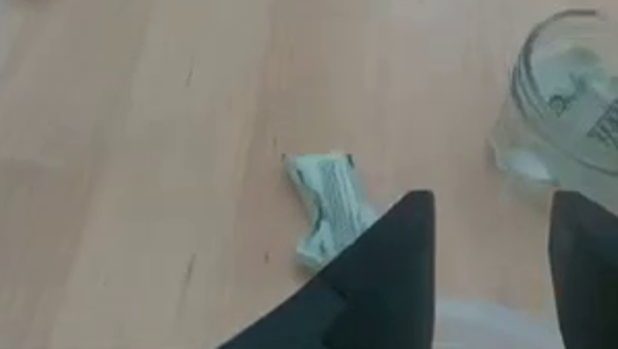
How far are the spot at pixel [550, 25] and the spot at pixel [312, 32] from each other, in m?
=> They're about 0.11 m apart.
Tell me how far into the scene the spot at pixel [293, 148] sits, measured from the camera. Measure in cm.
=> I'd estimate 26 cm.
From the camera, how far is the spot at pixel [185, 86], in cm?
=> Somewhere near 28 cm.
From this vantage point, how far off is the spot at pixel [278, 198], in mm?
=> About 252 mm from the camera.
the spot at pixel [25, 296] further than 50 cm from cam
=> no
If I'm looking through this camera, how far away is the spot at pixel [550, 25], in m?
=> About 0.24 m.
